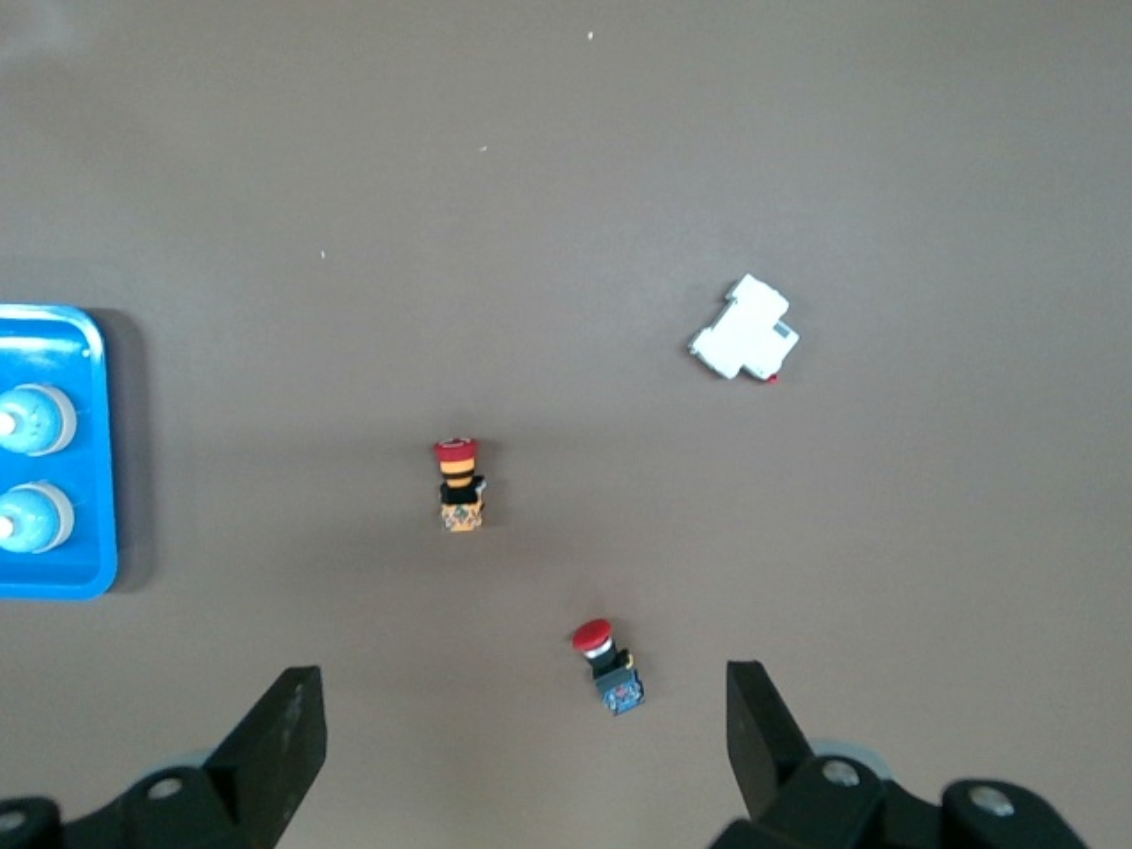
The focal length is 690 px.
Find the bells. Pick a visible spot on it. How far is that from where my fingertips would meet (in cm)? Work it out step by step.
Where the fingertips would meet: at (524, 676), depth ≈ 16.4 cm
Bells: at (32, 421), depth ≈ 58.6 cm
Forward = object depth − fingertip depth = 58.6 − 16.4 = 42.2 cm
Right of the fingertips ≈ -45.4 cm
Down from the fingertips ≈ -6.4 cm
Distance = √(forward² + right² + down²) = √(42.2² + (-45.4)² + (-6.4)²) = 62.3 cm
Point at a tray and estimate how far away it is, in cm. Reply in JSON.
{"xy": [89, 443], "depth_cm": 62.5}
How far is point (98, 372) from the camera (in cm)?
58.5
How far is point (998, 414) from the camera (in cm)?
58.5
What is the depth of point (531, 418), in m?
0.60
